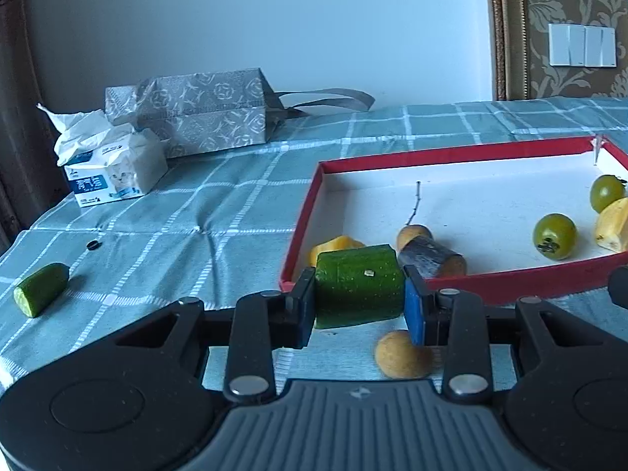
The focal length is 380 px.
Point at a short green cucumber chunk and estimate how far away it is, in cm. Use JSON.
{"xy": [356, 284], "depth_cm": 13.0}
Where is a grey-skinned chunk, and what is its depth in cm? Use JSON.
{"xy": [431, 259], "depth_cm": 22.7}
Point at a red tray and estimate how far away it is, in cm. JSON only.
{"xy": [513, 147], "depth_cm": 37.1}
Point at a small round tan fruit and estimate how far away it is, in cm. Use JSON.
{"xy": [401, 352], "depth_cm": 17.6}
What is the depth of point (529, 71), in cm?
69.5
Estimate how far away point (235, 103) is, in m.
0.542
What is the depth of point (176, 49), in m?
0.780
